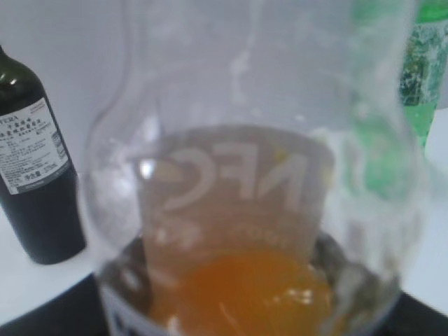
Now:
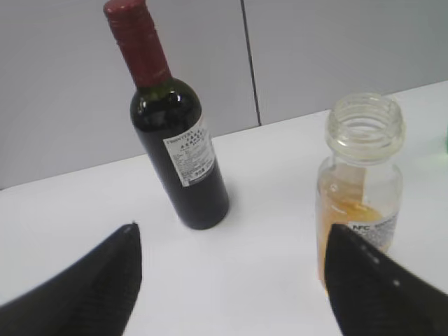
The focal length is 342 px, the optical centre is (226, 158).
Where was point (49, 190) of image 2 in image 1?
out of view
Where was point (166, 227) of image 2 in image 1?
[2, 257]
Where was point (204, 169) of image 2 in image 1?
[39, 174]
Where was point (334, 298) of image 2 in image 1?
on the gripper
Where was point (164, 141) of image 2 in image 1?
out of view
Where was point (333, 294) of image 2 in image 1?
on the gripper
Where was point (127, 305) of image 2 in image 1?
on the gripper
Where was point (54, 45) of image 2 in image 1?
out of view
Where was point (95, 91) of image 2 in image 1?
out of view
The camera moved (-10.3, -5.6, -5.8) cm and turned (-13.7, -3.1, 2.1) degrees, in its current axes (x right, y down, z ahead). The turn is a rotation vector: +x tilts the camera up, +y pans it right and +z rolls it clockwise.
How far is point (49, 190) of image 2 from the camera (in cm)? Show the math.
Match in image 1: out of view, so can't triangulate
Depth ≈ 43.4 cm
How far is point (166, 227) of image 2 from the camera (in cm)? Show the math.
Match in image 1: (2, 257)
Lens distortion: small
With the camera's turn undone = (2, 257) rotated by (13.7, 3.1, -2.1) degrees = (38, 178)
Shift in x = 38 − 166 = -128 px
Pixels from centre = 38 − 226 = -188 px
Depth = (focal length × move right − pixels from centre × move ahead) ÷ shift = (342 × (-10.3) − (-188) × (-5.8)) ÷ (-128) = (-3522.6 − 1090.4) ÷ (-128) = -4613 ÷ (-128) = 36.0 cm
